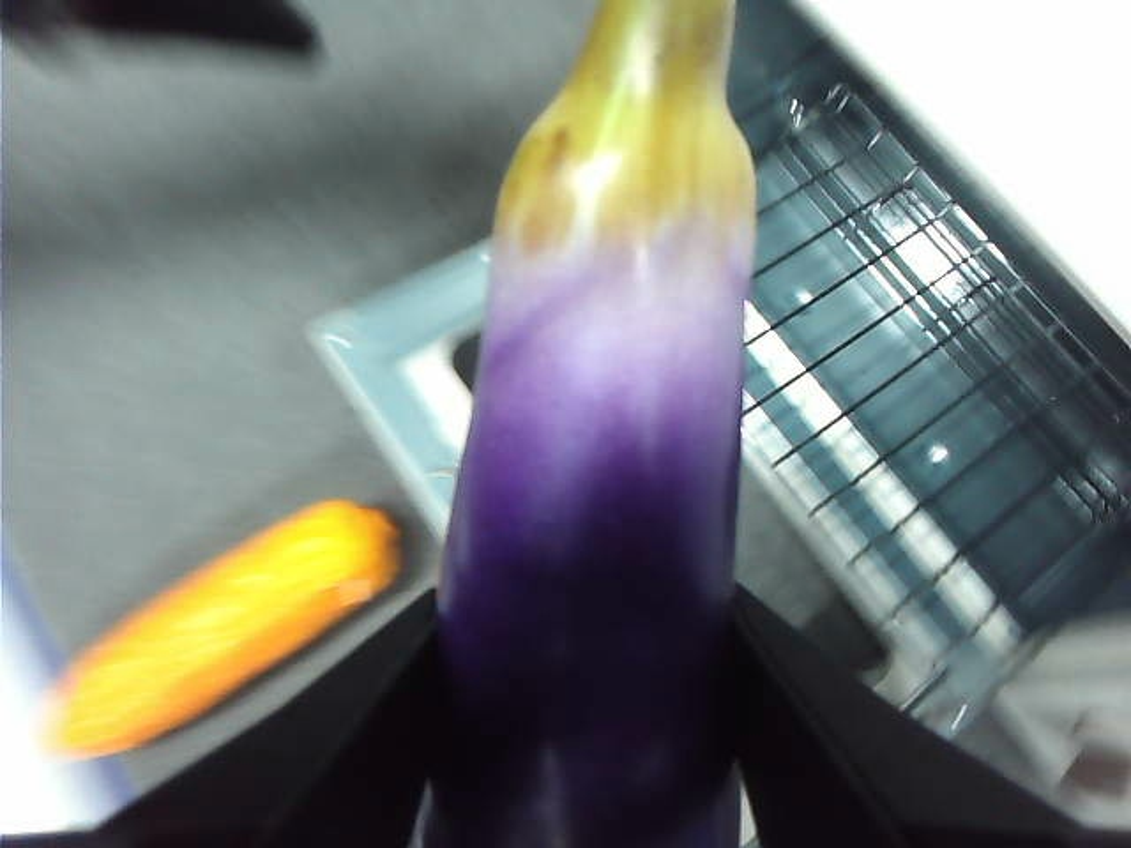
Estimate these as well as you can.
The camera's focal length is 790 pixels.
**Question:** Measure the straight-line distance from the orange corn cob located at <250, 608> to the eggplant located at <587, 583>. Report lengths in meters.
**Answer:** ~0.251 m

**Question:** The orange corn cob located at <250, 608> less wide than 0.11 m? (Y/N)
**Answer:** Y

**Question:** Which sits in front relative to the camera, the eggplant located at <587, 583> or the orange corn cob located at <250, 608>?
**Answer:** The eggplant

